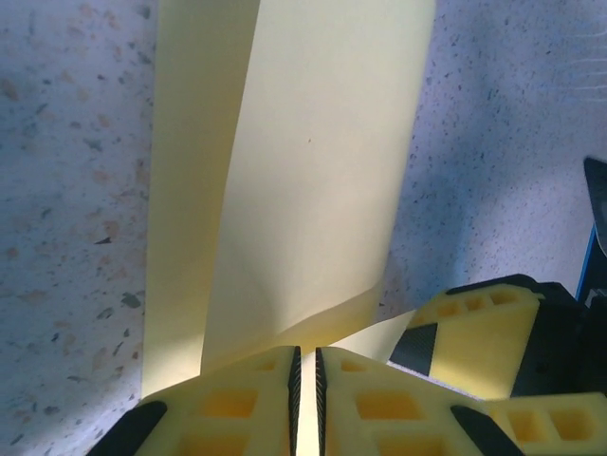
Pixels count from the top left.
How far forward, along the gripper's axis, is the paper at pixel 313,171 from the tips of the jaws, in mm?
44
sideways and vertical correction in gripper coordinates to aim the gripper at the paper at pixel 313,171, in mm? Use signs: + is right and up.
1, 36
